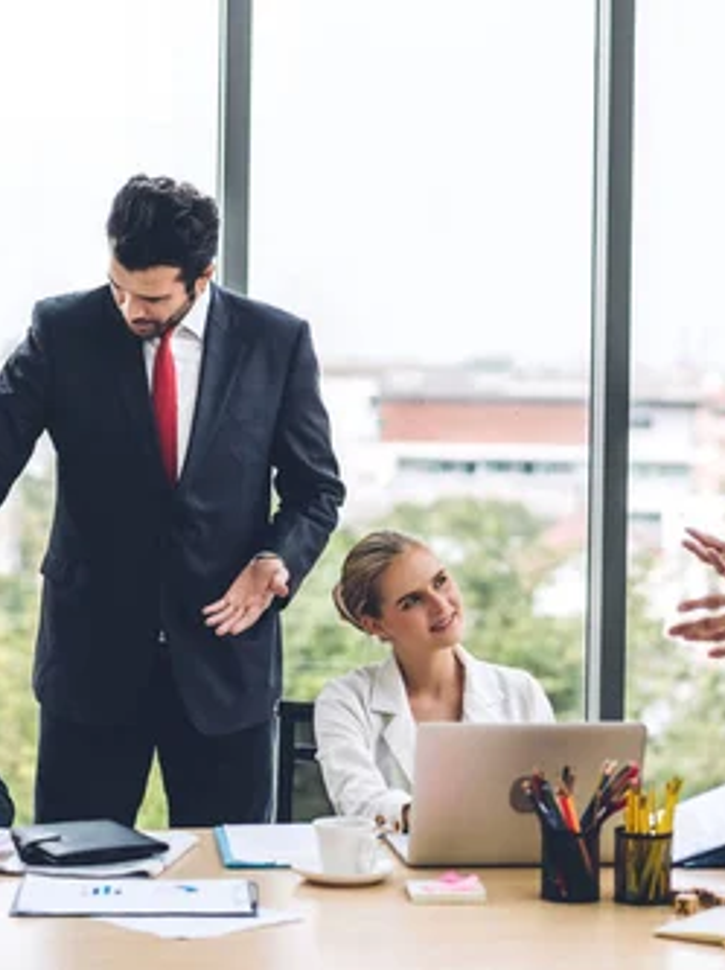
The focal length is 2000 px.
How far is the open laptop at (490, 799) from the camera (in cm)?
264.1
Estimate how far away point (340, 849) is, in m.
2.580
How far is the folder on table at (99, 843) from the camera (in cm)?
270.3
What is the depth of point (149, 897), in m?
2.477
